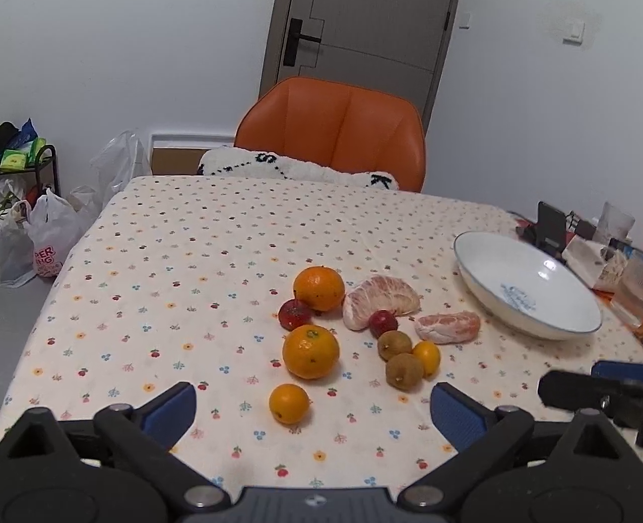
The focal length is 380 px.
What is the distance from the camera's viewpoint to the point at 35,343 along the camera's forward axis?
8.71 inches

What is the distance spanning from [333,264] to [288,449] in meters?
0.23

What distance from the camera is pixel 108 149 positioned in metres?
1.32

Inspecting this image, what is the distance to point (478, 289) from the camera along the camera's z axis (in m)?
0.35

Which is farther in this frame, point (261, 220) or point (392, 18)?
point (392, 18)

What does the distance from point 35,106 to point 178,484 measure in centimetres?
200.8

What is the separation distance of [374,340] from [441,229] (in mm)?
297

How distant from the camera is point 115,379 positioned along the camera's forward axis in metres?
0.22

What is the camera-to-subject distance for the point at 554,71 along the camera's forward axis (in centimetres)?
102.8

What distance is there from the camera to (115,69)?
1.36 meters

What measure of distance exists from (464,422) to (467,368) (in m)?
0.20

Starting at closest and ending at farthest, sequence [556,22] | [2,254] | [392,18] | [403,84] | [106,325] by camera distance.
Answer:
[106,325] → [556,22] → [2,254] → [392,18] → [403,84]

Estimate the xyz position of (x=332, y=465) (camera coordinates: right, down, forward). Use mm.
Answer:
(7, 120, 198)

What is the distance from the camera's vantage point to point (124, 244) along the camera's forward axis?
361mm

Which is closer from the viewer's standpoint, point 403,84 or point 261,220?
point 261,220

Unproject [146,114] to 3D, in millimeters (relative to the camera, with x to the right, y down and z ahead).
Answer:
(-805, -703, 1526)

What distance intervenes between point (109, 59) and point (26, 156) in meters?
0.58

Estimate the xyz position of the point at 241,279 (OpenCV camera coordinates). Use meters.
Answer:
(-0.075, 0.016, 0.346)

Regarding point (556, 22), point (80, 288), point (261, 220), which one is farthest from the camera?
point (556, 22)

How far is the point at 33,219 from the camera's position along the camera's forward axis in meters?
1.14

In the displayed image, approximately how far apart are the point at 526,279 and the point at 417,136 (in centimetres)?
52.0

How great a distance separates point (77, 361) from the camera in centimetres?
22.0

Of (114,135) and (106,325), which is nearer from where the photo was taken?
(106,325)
